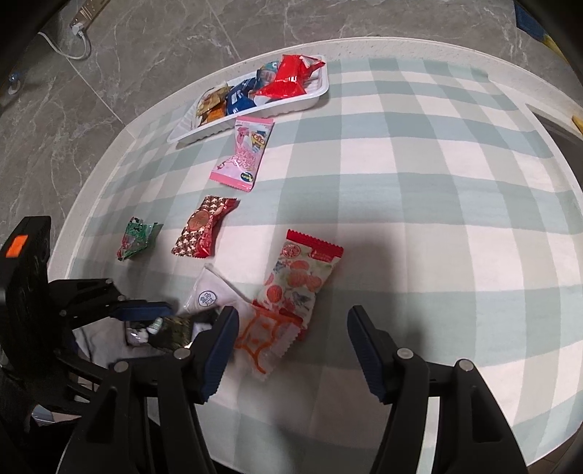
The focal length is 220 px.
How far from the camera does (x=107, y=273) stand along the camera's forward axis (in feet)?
0.849

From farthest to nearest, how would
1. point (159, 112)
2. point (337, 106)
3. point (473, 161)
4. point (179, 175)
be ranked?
1. point (159, 112)
2. point (179, 175)
3. point (337, 106)
4. point (473, 161)

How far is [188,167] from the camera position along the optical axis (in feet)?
0.939

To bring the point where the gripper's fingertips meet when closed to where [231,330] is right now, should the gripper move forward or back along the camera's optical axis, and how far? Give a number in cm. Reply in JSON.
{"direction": "back", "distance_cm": 3.0}

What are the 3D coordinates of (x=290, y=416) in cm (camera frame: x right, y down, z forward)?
(-0.2, 10.9, 12.0)

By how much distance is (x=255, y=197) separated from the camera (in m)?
0.213

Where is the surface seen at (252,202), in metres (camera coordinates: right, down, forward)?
(-0.039, -0.048, 0.211)

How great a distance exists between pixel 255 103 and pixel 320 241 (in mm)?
254

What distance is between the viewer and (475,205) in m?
0.139

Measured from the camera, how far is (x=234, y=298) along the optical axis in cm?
17.0

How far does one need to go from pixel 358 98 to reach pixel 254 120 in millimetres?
144

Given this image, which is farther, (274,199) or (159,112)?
(159,112)

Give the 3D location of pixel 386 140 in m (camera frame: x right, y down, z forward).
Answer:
(0.096, -0.114, 0.195)

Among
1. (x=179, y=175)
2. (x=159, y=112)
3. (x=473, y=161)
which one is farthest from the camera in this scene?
(x=159, y=112)

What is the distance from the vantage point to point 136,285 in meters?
0.222

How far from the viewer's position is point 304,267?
6.09 inches

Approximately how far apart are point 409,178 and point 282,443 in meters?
0.231

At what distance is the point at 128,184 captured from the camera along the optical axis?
359 millimetres

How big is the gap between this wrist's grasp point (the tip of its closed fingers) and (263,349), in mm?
32

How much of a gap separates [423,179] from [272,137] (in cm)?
18.1

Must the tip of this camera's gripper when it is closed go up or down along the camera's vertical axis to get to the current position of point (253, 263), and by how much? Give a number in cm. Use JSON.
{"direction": "up", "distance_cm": 2.8}

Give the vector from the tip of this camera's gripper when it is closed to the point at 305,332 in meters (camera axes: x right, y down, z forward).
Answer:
(0.007, 0.017, 0.014)

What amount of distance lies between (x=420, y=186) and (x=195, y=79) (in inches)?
21.04

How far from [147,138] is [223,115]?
354 mm

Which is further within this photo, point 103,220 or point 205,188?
point 103,220

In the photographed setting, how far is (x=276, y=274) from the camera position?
0.156 metres

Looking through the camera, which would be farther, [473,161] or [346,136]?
[346,136]
